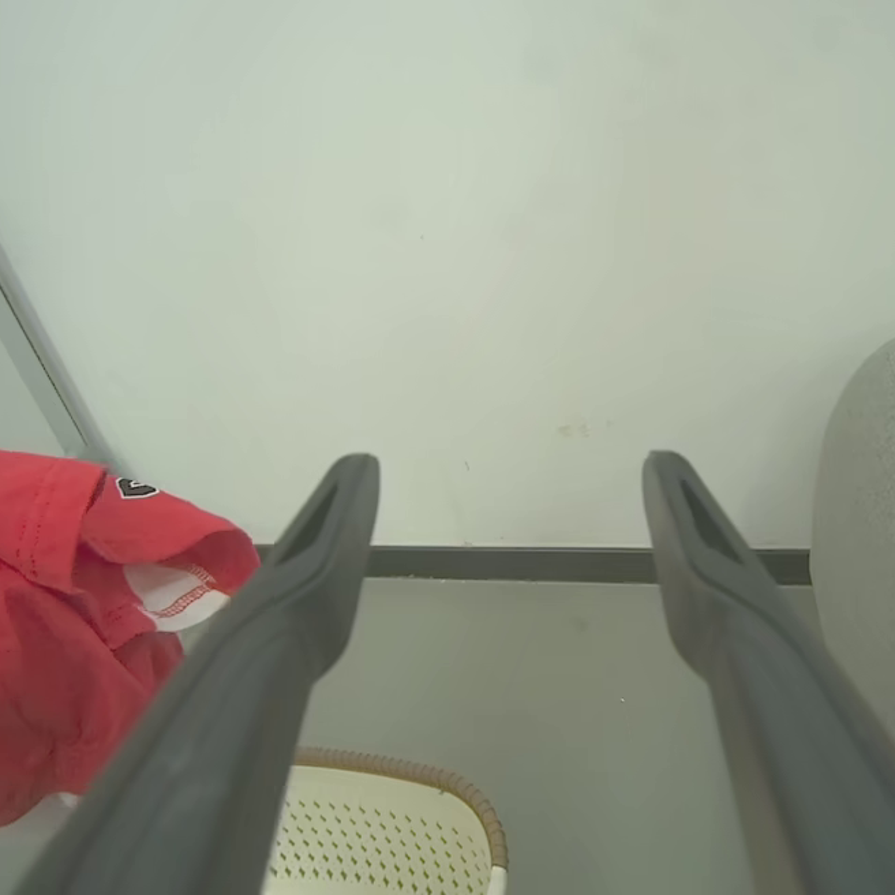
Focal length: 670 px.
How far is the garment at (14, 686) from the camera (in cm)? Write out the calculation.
Real span ≈ 13.6 cm
Opposite edges: (4, 824), (32, 455)
Span in the image = sqrt((32 - 4)^2 + (824 - 455)^2) = 370 px
Depth = focal length * real span / span in the image = 670 * 13.6 / 370 = 24.6 cm
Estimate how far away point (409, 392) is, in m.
0.719
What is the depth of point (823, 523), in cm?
53.7
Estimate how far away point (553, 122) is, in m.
0.547
